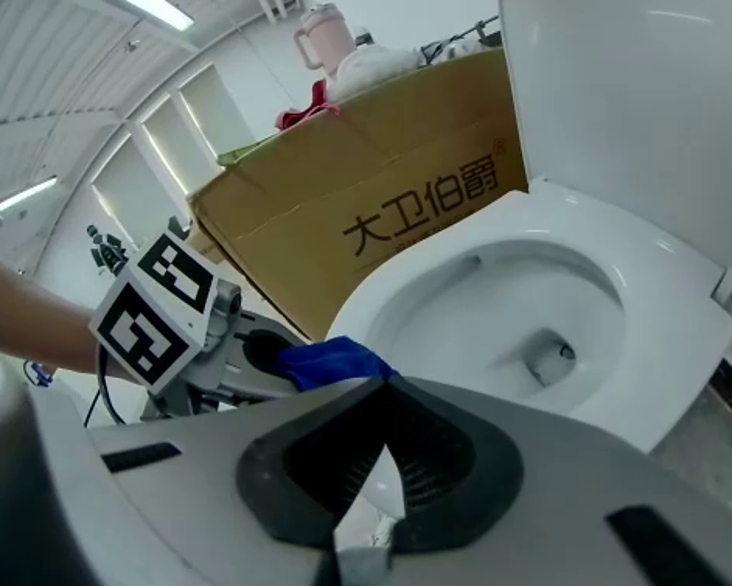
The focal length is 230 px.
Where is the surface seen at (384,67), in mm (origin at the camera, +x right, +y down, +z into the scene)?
(24, -366, 283)

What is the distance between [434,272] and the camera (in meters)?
0.34

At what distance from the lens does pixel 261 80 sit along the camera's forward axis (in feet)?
8.07

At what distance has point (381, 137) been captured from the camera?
0.35 m

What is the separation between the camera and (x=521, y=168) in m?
0.40

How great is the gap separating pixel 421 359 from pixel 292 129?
1.396ft

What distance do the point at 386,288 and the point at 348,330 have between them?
0.263ft

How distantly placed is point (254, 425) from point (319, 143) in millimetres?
393

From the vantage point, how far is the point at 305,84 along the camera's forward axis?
256.2cm

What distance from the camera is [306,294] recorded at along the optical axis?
1.707ft

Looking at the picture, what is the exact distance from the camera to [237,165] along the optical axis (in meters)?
0.33

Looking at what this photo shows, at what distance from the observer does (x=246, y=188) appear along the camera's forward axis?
1.191ft

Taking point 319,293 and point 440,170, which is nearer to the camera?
point 440,170

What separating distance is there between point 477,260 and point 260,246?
0.40 m

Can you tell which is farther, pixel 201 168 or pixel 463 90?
pixel 201 168

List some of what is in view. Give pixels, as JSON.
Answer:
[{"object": "seat", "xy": [667, 325]}]

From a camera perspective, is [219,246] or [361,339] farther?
[219,246]

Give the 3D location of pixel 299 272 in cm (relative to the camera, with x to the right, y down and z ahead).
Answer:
(-14.1, -4.1, 48.6)
